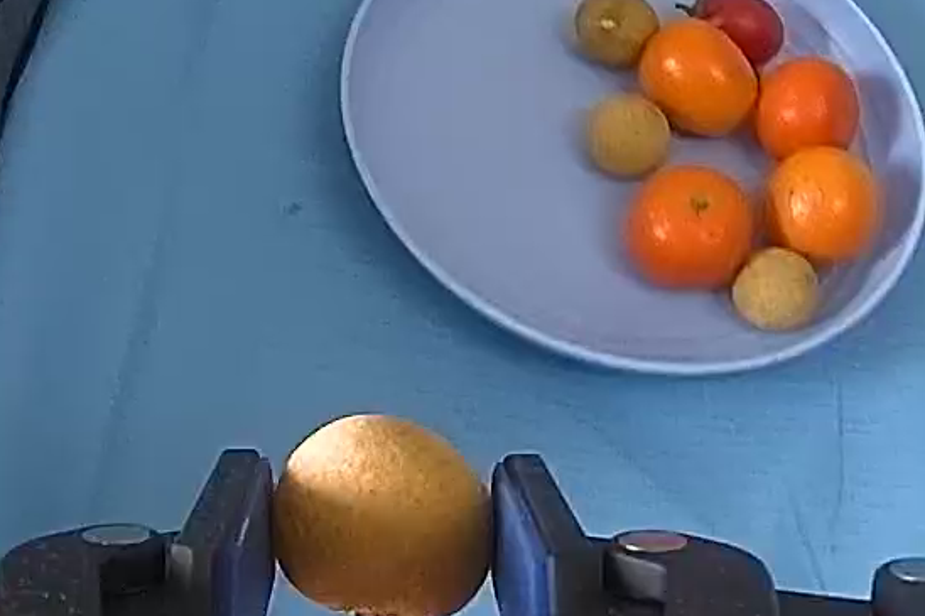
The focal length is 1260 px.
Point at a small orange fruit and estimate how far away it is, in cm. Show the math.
Pixel: (691, 220)
Endpoints: (625, 226), (753, 226)
Size in pixels = 753 − 625 = 128 px
Actual size ≈ 4.0 cm
Distance from the camera = focal length × actual size ÷ size in pixels = 1260 × 4.0 ÷ 128 = 39.4 cm
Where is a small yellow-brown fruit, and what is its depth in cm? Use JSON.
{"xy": [382, 510], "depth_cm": 13.2}
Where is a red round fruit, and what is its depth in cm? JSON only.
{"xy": [757, 31], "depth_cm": 42.6}
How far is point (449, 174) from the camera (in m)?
0.401
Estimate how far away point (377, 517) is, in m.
0.132
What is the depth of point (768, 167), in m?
0.409
